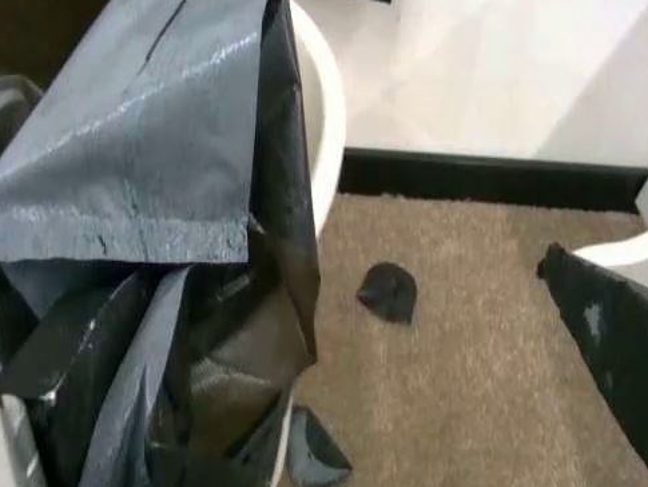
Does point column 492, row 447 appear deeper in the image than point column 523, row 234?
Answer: no
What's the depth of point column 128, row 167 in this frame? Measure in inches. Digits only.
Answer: 3.6
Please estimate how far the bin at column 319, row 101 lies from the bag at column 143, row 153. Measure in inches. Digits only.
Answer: 5.2
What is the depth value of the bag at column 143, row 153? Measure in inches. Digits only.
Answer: 3.6
